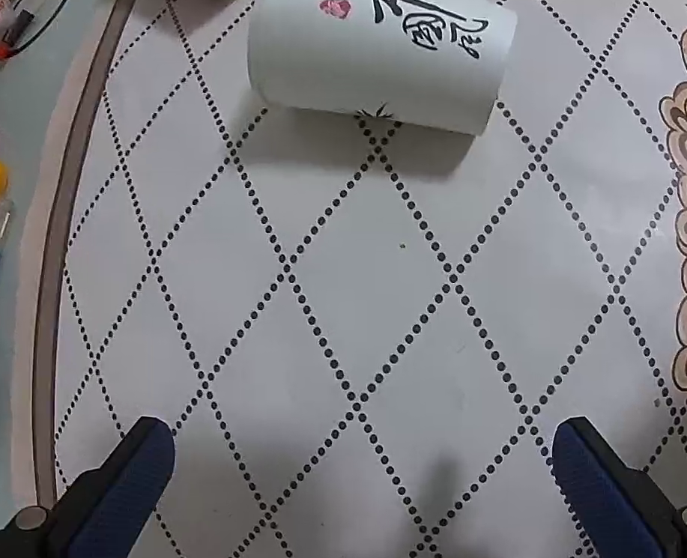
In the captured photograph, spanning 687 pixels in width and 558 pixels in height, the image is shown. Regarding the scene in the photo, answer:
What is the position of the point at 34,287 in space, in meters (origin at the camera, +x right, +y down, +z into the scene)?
(-0.179, 0.004, 0.223)

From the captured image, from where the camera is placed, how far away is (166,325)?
200mm

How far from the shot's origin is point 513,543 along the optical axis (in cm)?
15.4

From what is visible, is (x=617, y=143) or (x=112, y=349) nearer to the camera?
(x=617, y=143)

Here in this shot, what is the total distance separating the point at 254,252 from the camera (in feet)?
0.640

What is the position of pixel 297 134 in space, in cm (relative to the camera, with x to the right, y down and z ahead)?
(-2.1, -6.5, 19.9)

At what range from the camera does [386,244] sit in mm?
183

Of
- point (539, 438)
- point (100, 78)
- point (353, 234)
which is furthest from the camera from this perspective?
point (100, 78)

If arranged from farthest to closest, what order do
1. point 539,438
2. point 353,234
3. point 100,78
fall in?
point 100,78 → point 353,234 → point 539,438

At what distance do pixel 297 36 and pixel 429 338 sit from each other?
0.398 feet

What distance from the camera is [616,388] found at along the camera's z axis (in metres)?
0.155

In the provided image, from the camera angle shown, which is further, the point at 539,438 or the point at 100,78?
the point at 100,78

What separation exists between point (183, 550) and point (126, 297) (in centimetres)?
12.6

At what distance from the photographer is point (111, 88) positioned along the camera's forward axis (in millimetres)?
231

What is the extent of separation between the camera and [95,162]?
22.4cm

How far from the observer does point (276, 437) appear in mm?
181

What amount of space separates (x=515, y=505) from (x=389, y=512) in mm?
51

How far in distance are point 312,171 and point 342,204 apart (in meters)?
0.021

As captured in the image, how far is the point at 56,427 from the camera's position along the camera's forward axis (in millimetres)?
207

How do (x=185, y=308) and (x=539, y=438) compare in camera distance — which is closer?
(x=539, y=438)

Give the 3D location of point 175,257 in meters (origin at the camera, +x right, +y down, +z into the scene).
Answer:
(-0.078, -0.010, 0.203)

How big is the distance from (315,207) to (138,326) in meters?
0.101

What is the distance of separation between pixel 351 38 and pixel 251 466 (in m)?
0.170
